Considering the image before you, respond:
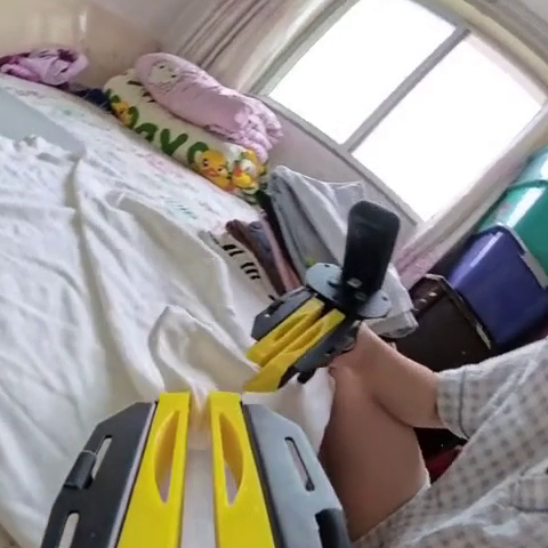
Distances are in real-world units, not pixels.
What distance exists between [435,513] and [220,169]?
1.476 m

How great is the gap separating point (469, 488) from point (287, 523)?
0.428 meters

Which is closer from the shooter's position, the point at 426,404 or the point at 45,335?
the point at 45,335

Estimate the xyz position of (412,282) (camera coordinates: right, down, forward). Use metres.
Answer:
(0.703, 0.008, 1.608)

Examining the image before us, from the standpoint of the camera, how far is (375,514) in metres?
0.449

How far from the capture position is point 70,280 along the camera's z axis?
10.38 inches

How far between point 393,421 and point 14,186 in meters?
0.698

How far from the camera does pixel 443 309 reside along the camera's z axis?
1.227 m

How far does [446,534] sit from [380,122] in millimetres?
2233

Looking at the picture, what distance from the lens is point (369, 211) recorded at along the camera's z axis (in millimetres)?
284

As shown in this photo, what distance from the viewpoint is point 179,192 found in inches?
35.27

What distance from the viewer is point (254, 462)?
7.8 centimetres

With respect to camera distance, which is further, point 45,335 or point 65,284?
point 65,284

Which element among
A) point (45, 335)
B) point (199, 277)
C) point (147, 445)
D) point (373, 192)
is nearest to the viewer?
point (147, 445)

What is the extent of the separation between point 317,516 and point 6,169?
1.795ft

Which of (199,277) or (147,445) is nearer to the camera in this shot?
(147,445)

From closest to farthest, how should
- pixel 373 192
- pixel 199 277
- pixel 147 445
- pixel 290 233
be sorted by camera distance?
pixel 147 445, pixel 199 277, pixel 290 233, pixel 373 192

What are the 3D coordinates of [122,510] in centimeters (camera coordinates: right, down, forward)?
(-3.4, 5.4, 5.4)

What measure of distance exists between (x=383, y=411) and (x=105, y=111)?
73.82 inches

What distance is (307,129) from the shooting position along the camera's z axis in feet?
6.599

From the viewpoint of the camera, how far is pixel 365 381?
0.528 metres

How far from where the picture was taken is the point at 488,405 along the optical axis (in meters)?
0.411

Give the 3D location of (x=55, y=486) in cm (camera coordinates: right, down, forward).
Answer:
(-11.3, 10.5, 11.3)
